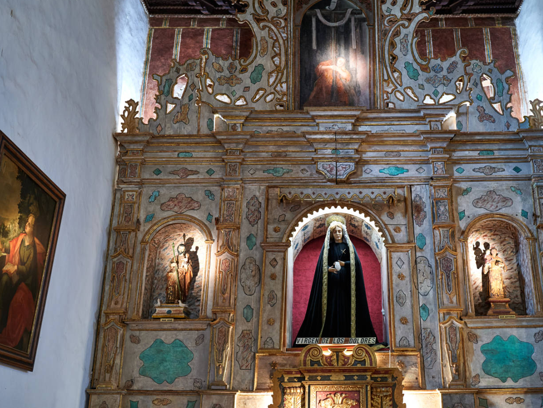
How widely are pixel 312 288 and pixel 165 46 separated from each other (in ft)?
17.1

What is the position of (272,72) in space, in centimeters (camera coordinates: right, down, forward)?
(2, -195, 1023)

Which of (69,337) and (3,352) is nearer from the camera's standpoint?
(3,352)

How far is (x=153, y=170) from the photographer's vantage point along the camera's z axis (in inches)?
388

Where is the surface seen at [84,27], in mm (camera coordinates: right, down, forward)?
(-2331, -2203, 8782)

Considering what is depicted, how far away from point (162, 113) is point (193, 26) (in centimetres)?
248

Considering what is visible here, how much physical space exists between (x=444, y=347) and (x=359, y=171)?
8.82ft

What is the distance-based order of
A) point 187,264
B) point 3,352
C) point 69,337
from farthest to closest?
point 187,264 > point 69,337 > point 3,352

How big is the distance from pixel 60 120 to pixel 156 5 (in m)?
4.71

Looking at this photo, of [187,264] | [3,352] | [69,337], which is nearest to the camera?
[3,352]

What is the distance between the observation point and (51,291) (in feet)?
25.0

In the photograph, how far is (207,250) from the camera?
941 cm

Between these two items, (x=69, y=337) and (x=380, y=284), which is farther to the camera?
(x=380, y=284)

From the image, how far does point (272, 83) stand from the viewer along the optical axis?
1017 cm

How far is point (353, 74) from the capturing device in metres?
10.3

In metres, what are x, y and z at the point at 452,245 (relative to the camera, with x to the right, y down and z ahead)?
(2.39, 0.55, 8.91)

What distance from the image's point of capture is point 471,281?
9.05 metres

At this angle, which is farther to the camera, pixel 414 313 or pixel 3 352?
pixel 414 313

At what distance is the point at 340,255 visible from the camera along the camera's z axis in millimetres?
9258

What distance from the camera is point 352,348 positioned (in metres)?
8.43

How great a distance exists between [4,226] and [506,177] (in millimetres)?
6361

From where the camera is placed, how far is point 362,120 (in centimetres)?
974

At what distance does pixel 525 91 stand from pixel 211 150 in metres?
5.17
